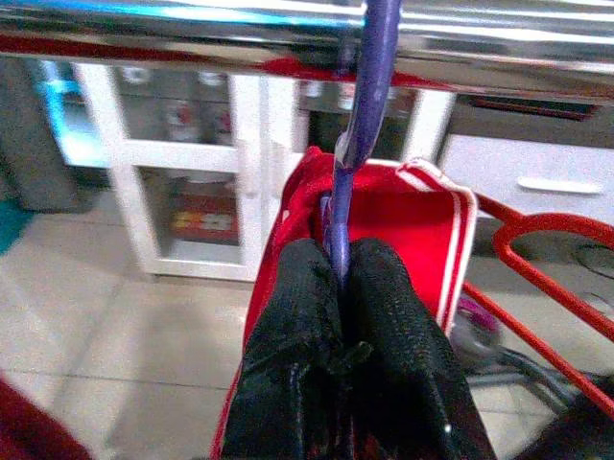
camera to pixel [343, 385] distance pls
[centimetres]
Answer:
6.2 cm from the camera.
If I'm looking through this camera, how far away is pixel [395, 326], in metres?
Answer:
About 0.064 m from the camera.
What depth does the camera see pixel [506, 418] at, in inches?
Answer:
About 34.5 in from the camera.
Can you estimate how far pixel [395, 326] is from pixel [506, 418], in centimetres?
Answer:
~101.1 cm
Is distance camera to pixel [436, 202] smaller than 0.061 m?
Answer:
no
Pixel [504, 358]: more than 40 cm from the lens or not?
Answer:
yes
